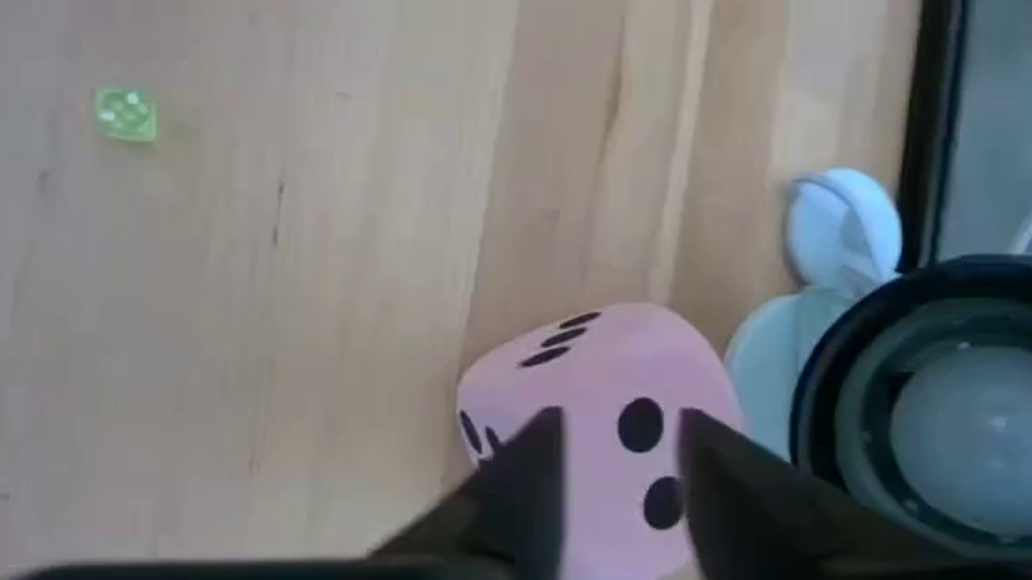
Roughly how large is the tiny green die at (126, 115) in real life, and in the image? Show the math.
True size: about 1.7 cm
Endpoints: (126, 90), (126, 142)
Size in pixels = 142 - 90 = 52 px
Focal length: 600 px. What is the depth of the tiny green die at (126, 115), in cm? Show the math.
Depth = focal length * true size / size in pixels = 600 * 1.7 / 52 = 19.6 cm
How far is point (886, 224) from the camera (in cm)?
31.0
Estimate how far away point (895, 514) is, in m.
0.194
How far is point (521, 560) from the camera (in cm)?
6.1
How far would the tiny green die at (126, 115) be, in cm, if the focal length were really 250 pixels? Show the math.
Depth = focal length * true size / size in pixels = 250 * 1.7 / 52 = 8.2 cm
